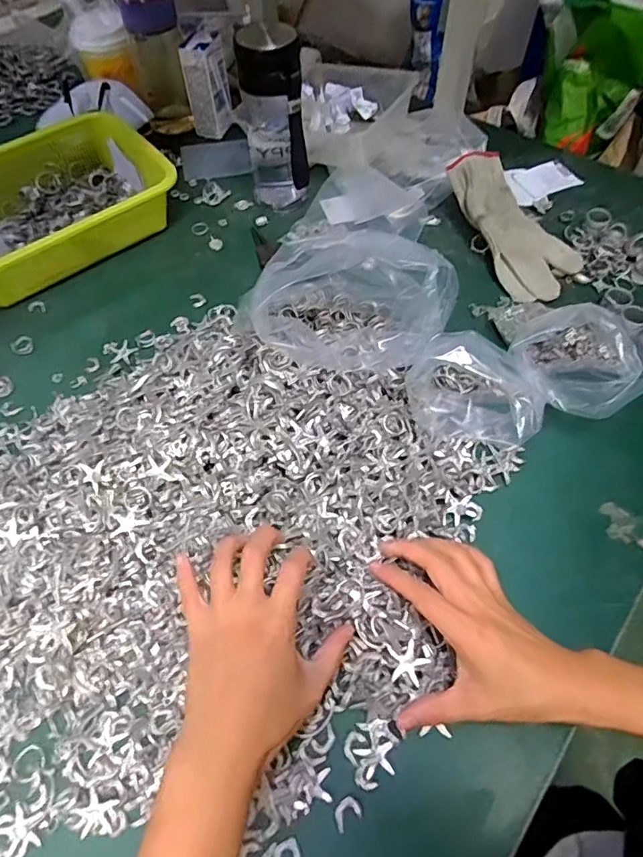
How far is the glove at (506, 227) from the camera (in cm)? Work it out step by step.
Endpoints: (449, 166), (558, 298)
True size ~ 19.4 cm
Apparent size = sqrt((558 - 449)**2 + (298 - 166)**2) = 171 px
Focal length ~ 530 px
Distance from the camera = focal length * true size / apparent size = 530 * 19.4 / 171 = 60.1 cm
